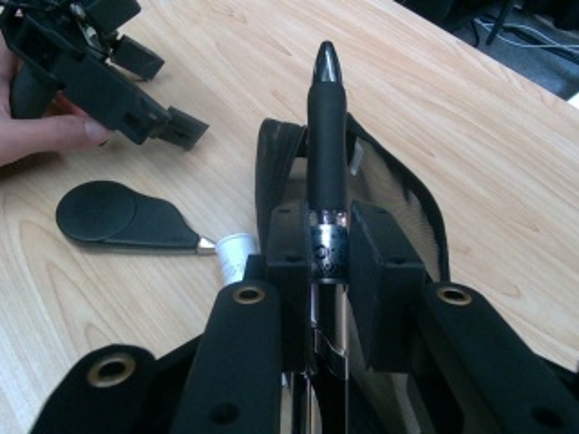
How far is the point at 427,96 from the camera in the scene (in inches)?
15.12

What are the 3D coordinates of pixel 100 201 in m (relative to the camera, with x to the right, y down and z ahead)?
(-0.120, -0.010, 0.248)

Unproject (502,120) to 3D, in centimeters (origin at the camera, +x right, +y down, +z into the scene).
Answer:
(20.5, -9.3, 37.7)

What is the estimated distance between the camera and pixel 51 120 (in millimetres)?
242

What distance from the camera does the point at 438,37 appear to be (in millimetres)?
454

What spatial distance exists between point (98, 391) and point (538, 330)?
0.901 feet

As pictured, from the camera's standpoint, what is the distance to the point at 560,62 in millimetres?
1672

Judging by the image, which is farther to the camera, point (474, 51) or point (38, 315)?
point (474, 51)

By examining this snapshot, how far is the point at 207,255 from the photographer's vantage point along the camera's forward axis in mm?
254

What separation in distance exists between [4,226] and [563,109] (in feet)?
1.64

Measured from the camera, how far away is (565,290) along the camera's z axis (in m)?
0.27

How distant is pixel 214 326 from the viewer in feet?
0.21

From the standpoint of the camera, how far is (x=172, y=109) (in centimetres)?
26.8

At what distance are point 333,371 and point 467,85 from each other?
395 millimetres

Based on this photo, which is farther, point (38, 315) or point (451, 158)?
point (451, 158)

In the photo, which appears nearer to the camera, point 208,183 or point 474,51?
point 208,183

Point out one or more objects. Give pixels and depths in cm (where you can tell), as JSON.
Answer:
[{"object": "black pen", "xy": [326, 136], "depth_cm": 12.0}, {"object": "open black pouch", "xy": [411, 194]}, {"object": "small white cap", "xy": [234, 255], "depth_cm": 22.8}, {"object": "table", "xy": [42, 344], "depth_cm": 21.0}]

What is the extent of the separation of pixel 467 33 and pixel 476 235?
5.644 feet
